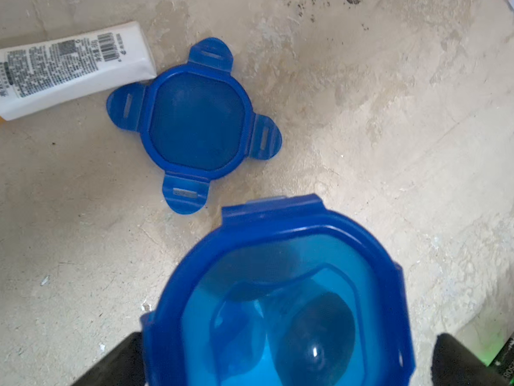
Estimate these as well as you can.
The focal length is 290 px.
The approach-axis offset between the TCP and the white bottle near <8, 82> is 12.9 centimetres.
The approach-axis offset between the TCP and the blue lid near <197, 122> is 15.8 centimetres.
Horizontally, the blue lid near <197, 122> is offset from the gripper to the left.
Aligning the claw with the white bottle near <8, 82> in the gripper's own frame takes 17.9 centimetres to the left and 6.1 centimetres up.
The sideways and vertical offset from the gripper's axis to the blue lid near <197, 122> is 7.2 centimetres to the left and 3.0 centimetres up.
